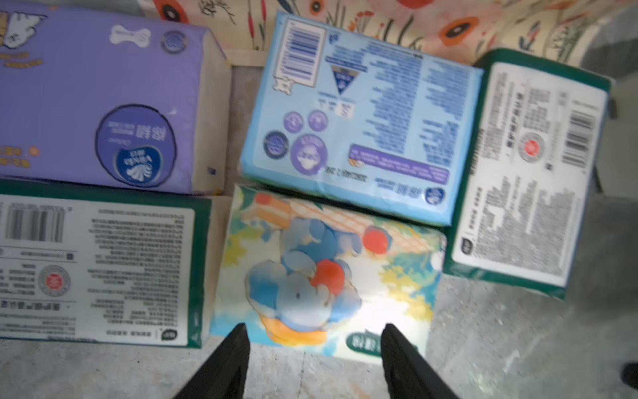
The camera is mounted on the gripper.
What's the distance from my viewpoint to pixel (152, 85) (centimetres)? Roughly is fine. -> 13cm.
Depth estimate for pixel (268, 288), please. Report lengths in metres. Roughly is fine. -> 0.14m.
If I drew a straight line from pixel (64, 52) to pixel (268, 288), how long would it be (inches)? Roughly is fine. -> 7in.
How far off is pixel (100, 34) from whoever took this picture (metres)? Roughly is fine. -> 0.13m.
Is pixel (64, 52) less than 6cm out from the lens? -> No.
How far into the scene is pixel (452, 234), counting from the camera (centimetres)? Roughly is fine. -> 15cm.
